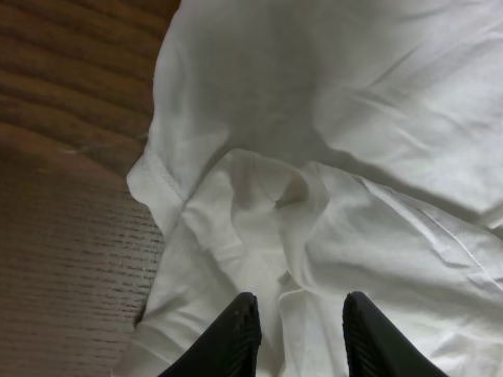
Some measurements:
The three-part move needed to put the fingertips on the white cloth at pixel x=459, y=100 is 8.2 cm to the right, 3.6 cm up and 10.8 cm forward.
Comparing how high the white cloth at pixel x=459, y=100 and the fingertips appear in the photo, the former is higher.
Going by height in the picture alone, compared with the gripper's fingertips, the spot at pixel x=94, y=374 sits lower.
